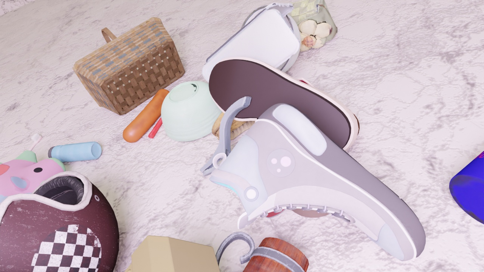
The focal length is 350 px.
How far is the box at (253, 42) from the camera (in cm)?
68.8
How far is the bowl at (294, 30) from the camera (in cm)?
76.5
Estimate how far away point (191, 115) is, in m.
0.704
